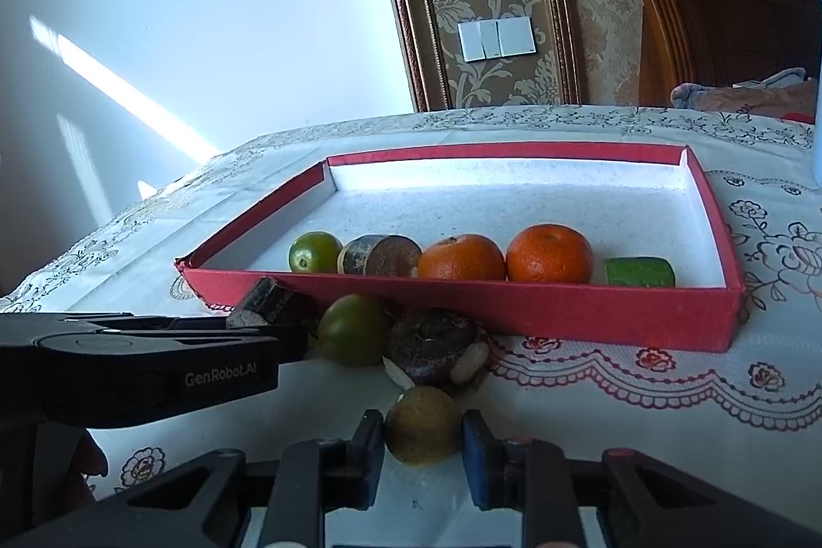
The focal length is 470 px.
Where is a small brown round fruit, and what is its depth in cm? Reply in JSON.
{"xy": [423, 424], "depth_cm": 13.5}
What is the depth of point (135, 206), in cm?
62.3
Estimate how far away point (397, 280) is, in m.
0.209
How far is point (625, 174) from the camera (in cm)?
31.6
